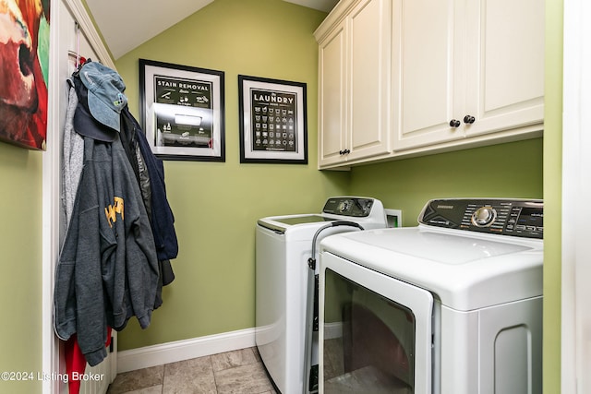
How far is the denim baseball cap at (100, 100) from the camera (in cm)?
109.5
